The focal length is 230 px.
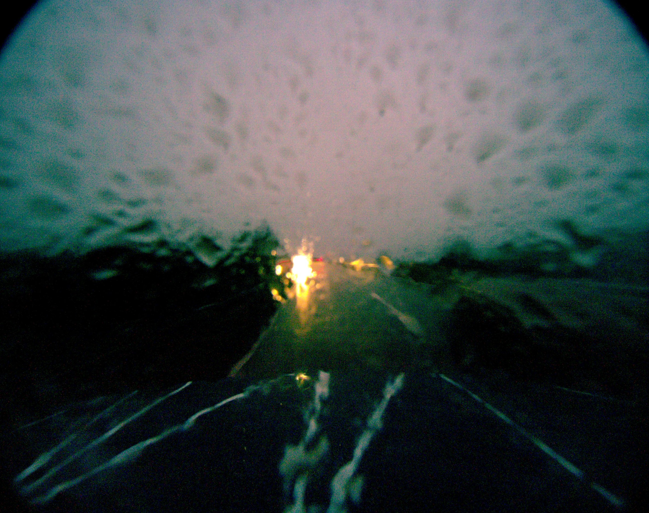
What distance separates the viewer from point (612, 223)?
7.24 feet

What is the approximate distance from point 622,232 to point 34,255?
76.6 m

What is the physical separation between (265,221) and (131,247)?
65.2 ft

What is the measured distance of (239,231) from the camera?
3649cm

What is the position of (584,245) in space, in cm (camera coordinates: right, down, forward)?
(284, -15, 250)

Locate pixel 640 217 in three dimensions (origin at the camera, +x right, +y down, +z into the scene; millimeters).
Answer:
(2785, -365, 2020)

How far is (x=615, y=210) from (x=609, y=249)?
55cm

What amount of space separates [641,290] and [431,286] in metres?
9.80

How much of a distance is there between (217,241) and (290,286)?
7781 millimetres

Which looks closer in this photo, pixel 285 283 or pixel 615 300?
pixel 615 300

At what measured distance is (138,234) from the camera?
494 inches

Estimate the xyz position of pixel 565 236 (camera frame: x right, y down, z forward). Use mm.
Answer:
(2851, -269, 2709)

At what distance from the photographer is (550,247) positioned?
2806 mm

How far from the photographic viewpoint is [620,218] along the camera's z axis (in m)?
2.07

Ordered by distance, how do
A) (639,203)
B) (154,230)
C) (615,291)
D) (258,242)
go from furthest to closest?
(258,242), (154,230), (615,291), (639,203)

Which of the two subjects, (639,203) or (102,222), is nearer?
(639,203)

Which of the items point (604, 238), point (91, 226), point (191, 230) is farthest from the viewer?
point (191, 230)

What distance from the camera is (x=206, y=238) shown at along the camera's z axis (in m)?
16.7

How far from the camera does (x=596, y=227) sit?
7.71ft

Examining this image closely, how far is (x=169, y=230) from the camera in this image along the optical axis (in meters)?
13.5

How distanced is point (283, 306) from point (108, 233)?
1094cm

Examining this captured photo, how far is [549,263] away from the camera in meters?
2.89

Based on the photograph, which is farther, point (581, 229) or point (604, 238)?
point (581, 229)
